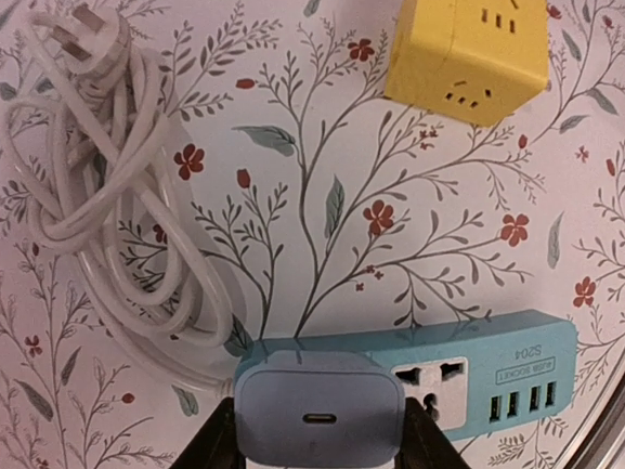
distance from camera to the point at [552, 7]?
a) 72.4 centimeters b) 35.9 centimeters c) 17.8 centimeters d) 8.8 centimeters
c)

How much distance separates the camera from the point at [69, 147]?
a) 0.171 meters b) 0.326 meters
a)

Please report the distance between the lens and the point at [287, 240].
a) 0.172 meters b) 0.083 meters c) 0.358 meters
a)

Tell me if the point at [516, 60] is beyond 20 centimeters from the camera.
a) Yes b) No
b)

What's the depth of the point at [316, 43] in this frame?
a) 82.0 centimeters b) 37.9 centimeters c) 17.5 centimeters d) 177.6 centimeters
c)

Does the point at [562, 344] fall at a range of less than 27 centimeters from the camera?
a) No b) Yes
b)

